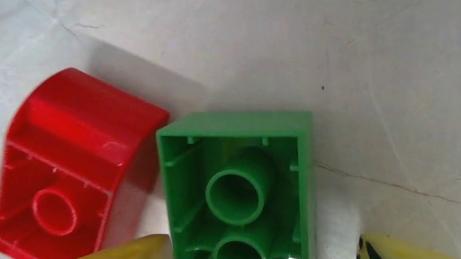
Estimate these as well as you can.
Q: If the image were rotated 90 degrees clockwise, would the red curved lego at x=64, y=163 be above or below the upside-down green oblong lego at x=240, y=218?
A: Above.
Q: Splitting the photo into two halves along a vertical line through the gripper, is the red curved lego at x=64, y=163 missing from the left or right part?
A: Right.
Q: With y pointing up, when moving the mouse from the upside-down green oblong lego at x=240, y=218 to the red curved lego at x=64, y=163, is the vertical offset positive or negative?
A: Positive.
